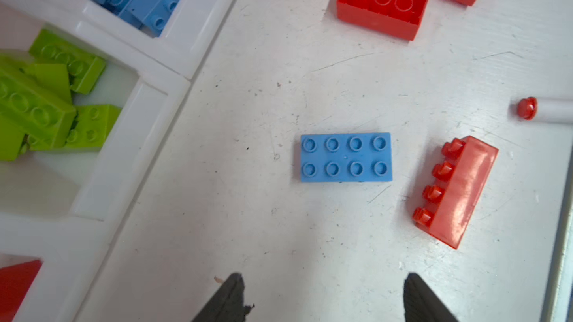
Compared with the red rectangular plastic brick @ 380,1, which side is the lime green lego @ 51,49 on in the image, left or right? left
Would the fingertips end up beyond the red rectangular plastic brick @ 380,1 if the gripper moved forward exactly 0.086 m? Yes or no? no
